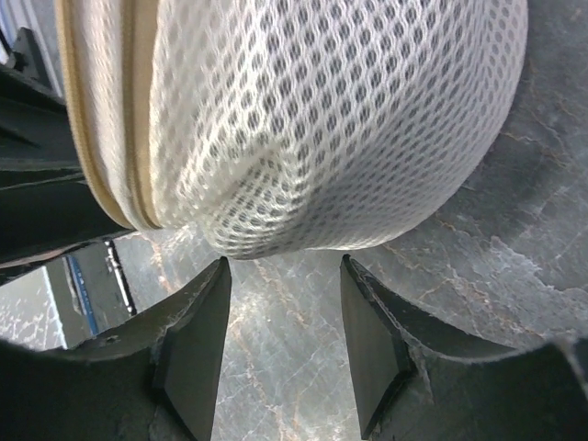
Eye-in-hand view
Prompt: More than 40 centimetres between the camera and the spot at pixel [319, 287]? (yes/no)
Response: no

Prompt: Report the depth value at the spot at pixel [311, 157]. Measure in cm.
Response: I'd say 9.2 centimetres.

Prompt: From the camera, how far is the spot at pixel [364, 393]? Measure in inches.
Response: Somewhere near 4.1 inches.

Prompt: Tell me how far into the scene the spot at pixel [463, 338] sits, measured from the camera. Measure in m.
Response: Roughly 0.076 metres.

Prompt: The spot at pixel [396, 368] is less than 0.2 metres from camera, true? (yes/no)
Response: yes

